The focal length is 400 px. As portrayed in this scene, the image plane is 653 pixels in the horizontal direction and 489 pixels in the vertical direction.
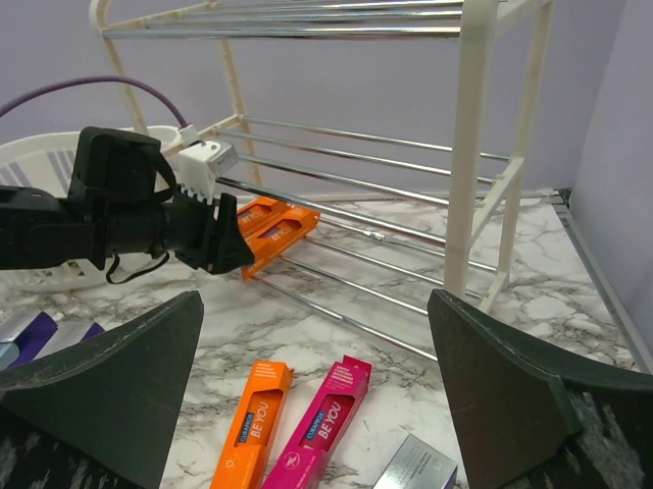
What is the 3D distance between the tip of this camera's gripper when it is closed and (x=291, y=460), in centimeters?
27.8

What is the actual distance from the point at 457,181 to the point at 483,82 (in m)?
0.072

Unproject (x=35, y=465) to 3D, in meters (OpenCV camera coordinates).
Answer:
(-0.050, 0.037, 0.068)

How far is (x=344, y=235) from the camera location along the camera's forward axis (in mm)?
690

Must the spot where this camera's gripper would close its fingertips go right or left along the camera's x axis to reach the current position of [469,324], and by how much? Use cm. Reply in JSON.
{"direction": "right", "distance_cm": 4.3}

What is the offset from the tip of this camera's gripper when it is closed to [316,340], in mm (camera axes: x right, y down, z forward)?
(-10, 101, 367)

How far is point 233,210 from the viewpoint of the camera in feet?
1.604

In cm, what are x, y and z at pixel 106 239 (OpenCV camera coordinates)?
(-21.8, -0.7, 38.9)

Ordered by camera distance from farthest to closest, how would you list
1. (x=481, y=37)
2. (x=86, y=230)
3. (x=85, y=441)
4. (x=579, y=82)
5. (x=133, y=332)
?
(x=579, y=82)
(x=86, y=230)
(x=481, y=37)
(x=133, y=332)
(x=85, y=441)

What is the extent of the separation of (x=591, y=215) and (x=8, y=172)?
42.79 inches

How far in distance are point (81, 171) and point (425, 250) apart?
466 millimetres

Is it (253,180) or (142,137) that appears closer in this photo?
(142,137)

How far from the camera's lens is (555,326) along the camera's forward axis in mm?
489

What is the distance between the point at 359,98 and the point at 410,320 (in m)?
0.396

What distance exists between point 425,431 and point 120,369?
380mm

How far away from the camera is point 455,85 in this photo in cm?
65.6

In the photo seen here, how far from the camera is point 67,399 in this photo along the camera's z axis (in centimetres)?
7.5

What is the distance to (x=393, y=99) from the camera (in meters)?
0.686

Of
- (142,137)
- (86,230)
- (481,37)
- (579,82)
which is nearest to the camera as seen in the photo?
(481,37)

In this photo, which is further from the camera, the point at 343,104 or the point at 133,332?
the point at 343,104

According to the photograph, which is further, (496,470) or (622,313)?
(622,313)

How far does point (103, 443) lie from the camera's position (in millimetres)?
86

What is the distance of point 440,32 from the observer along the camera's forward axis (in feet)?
0.818

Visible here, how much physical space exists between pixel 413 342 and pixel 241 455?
0.779ft

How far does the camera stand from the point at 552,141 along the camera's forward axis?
0.694 meters

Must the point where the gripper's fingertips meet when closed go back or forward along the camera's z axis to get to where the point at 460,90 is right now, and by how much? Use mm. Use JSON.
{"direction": "forward", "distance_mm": 103}

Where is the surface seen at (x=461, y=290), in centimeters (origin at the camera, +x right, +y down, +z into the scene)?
(11.7, 3.9, 35.3)
